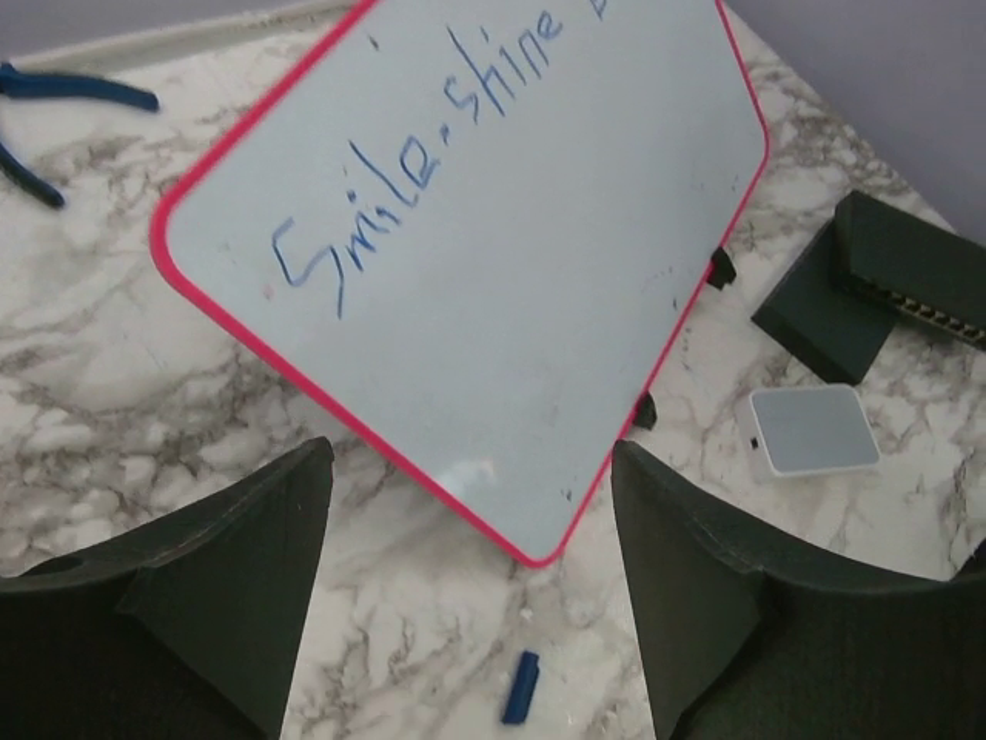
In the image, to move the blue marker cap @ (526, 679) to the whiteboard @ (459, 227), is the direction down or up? up
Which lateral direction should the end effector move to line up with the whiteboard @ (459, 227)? left
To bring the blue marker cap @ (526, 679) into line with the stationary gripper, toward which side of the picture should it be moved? left
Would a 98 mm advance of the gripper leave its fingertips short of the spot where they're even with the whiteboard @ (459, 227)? yes
